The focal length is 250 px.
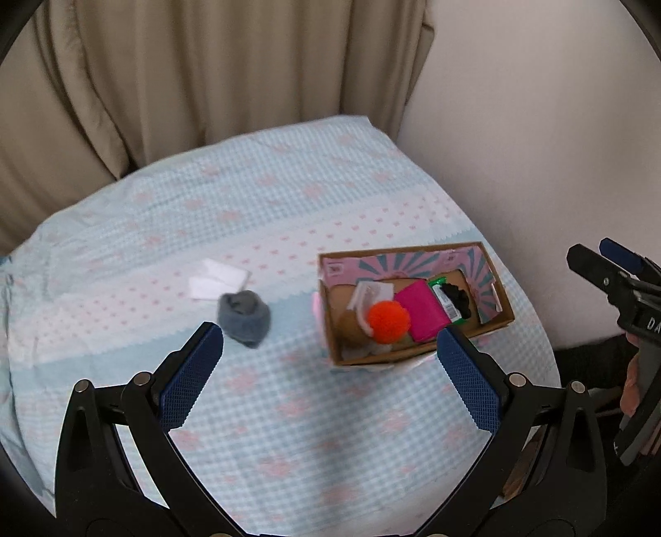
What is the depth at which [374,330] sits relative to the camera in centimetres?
39.3

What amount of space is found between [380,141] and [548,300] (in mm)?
710

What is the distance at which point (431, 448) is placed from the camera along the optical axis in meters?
0.326

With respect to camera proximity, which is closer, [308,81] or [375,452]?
[375,452]

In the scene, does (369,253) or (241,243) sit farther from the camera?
(241,243)

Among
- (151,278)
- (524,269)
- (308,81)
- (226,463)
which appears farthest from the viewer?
(308,81)

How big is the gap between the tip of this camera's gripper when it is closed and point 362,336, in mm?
282

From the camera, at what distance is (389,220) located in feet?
1.987

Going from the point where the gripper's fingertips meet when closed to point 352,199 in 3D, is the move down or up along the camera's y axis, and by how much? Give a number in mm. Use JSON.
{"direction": "up", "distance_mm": 188}

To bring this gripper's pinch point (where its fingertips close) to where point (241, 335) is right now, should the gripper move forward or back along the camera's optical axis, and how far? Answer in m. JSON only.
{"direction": "forward", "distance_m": 0.268}

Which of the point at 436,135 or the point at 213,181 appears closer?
the point at 213,181

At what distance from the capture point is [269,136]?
68.6 cm

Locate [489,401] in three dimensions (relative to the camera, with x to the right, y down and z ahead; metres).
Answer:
(0.053, 0.048, 0.063)

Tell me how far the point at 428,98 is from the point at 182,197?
83.3 centimetres

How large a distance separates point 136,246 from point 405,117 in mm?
993

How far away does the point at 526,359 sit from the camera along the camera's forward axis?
0.418 meters

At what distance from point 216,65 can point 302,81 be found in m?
0.289

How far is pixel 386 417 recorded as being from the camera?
0.371 meters

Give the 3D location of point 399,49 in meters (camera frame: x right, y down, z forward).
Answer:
(0.223, -0.713, 0.612)

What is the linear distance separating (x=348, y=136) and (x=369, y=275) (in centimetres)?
50.2

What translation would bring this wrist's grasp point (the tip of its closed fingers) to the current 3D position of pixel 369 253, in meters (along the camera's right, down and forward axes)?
(0.059, -0.046, 0.283)

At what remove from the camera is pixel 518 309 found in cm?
48.7

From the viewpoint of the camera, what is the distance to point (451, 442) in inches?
13.01

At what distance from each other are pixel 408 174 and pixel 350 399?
60.8 centimetres

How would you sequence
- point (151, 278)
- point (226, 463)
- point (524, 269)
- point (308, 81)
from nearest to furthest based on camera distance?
1. point (226, 463)
2. point (151, 278)
3. point (524, 269)
4. point (308, 81)

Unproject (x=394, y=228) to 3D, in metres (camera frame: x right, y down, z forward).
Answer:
(0.147, -0.077, 0.595)

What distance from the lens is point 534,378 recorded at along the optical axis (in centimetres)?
38.9
